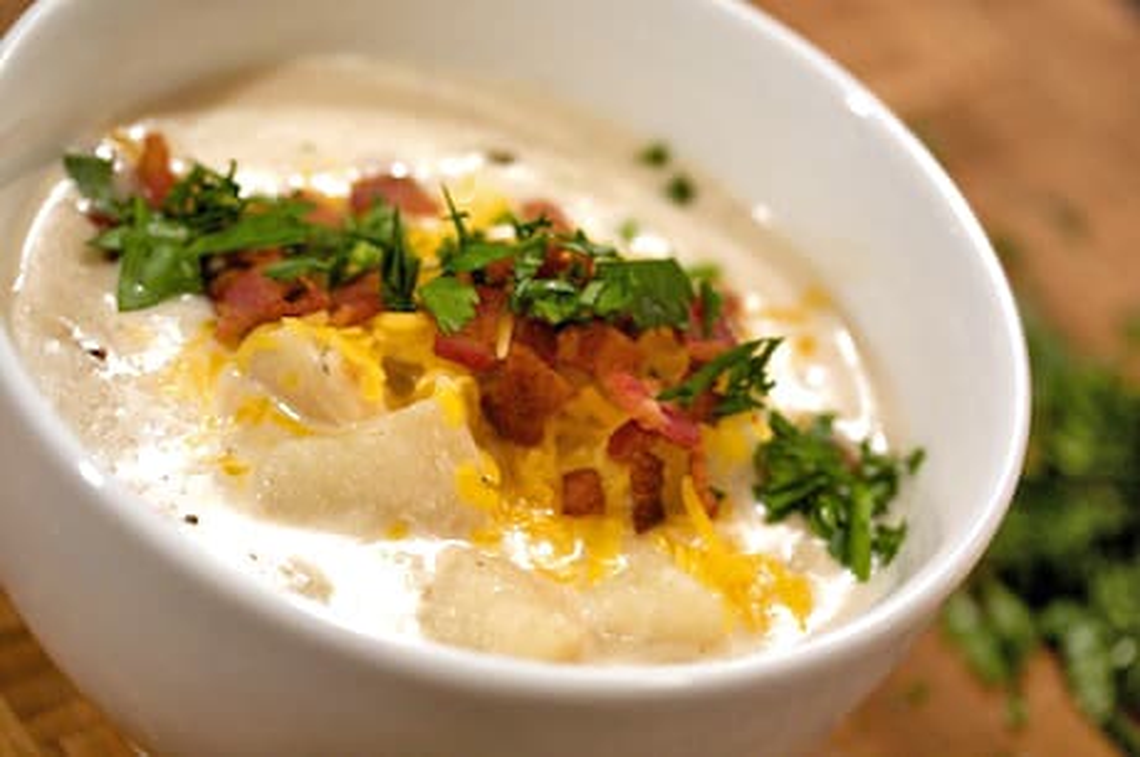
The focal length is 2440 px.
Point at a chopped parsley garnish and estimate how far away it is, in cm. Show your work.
Location: (832, 488)
Edge pixels: (770, 424), (901, 543)
Size in pixels = √((901 - 770)² + (543 - 424)²) = 177 px
Actual size ≈ 2.3 cm
Depth = focal length × actual size / size in pixels = 2440 × 2.3 / 177 = 31.7 cm
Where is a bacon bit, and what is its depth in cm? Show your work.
Location: (258, 298)
Edge pixels: (213, 303), (327, 293)
Size in pixels = √((327 - 213)² + (303 - 293)²) = 114 px
Actual size ≈ 1.4 cm
Depth = focal length × actual size / size in pixels = 2440 × 1.4 / 114 = 30.0 cm
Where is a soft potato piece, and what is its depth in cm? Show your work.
Location: (372, 478)
Edge pixels: (255, 488), (478, 458)
Size in pixels = √((478 - 255)² + (488 - 458)²) = 225 px
Actual size ≈ 2.6 cm
Depth = focal length × actual size / size in pixels = 2440 × 2.6 / 225 = 28.2 cm
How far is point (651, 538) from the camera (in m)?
0.298
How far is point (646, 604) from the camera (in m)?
0.284
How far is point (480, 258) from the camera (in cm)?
30.3
